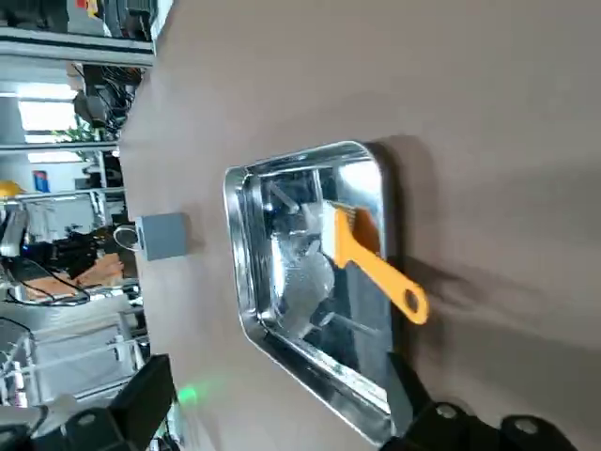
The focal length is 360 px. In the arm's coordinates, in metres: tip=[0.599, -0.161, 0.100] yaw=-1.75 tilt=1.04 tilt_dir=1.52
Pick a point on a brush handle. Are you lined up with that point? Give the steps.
Brush handle: pixel (392, 282)
Going straight down, the gripper lands at: (442, 301)
Error right in the picture: about -0.008 m
Error up in the picture: about 0.016 m
Picture right, in the arm's axes = (cos(yaw), sin(yaw)) = (cos(-1.75), sin(-1.75)) = (-0.178, -0.984)
Picture up, in the arm's axes = (-sin(yaw), cos(yaw)) = (0.984, -0.178)
Move = error right * picture right + error up * picture up = -0.008 * (-0.178, -0.984) + 0.016 * (0.984, -0.178) = (0.017, 0.005) m
New position = tip + move = (0.599, -0.161) + (0.017, 0.005) = (0.616, -0.156) m
Distance to move = sqrt(0.017^2 + 0.005^2) = 0.018 m
Lined up (within 0.02 m)? 0.018 < 0.02, so yes
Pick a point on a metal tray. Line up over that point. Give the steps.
Metal tray: pixel (317, 317)
Going straight down, the gripper lands at: (442, 301)
Error right in the picture: about -0.130 m
Error up in the picture: about -0.065 m
Picture right, in the arm's axes = (cos(yaw), sin(yaw)) = (cos(-1.75), sin(-1.75)) = (-0.178, -0.984)
Picture up, in the arm's axes = (-sin(yaw), cos(yaw)) = (0.984, -0.178)
Move = error right * picture right + error up * picture up = -0.130 * (-0.178, -0.984) + (-0.065) * (0.984, -0.178) = (-0.041, 0.139) m
New position = tip + move = (0.599, -0.161) + (-0.041, 0.139) = (0.558, -0.022) m
Distance to move = sqrt((-0.041)^2 + 0.139^2) = 0.145 m
Lined up before the move (within 0.02 m)? 0.145 >= 0.02, so no
